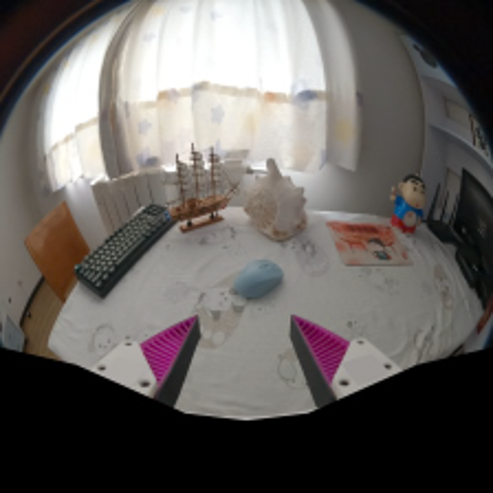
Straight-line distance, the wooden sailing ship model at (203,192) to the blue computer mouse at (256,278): 28 centimetres.
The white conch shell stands 14 centimetres high.
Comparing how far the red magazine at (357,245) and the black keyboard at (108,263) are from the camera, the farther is the red magazine.
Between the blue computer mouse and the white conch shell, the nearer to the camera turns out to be the blue computer mouse.
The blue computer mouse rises 4 centimetres from the work surface.
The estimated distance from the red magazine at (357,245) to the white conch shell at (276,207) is 25 centimetres.
